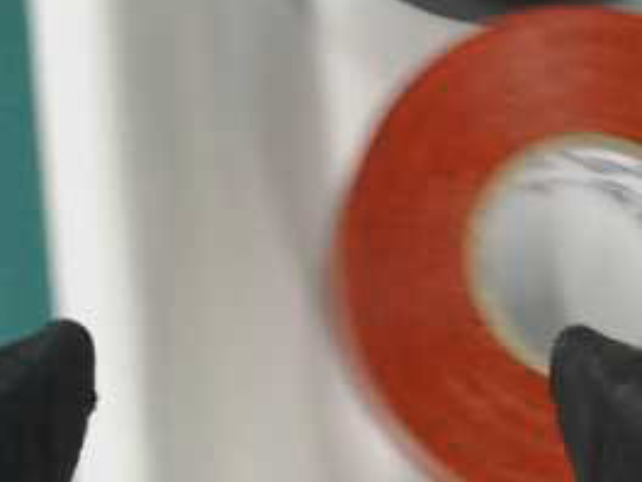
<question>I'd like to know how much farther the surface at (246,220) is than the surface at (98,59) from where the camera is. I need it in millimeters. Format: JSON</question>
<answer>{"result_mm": 39}</answer>
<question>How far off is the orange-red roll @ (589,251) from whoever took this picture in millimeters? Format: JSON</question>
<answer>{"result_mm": 242}</answer>
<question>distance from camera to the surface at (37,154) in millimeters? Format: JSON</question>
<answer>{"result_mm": 238}</answer>
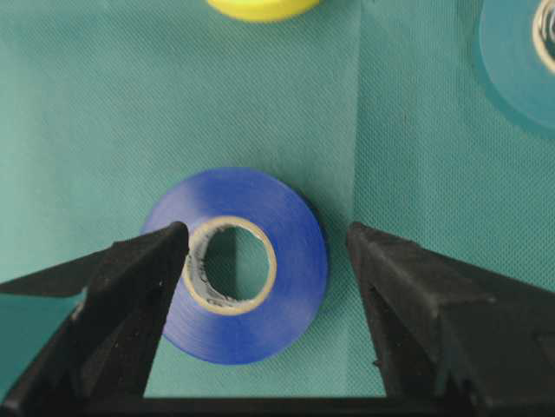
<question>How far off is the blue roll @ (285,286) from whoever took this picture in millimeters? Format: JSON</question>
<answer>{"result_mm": 198}</answer>
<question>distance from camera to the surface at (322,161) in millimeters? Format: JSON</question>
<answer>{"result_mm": 221}</answer>
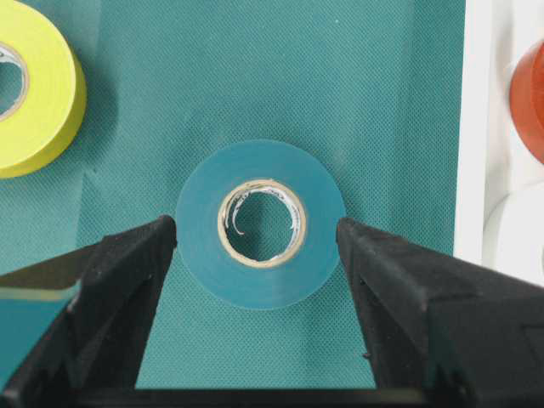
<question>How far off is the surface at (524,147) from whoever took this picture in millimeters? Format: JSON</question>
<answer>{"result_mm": 259}</answer>
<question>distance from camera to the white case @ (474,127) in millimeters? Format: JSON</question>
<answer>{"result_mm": 215}</answer>
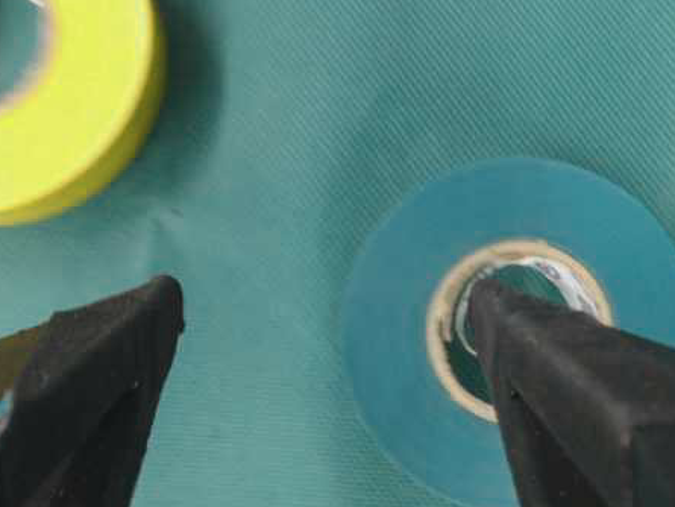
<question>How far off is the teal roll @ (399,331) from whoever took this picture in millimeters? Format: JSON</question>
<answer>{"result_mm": 197}</answer>
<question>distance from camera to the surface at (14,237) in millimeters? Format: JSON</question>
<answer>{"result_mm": 215}</answer>
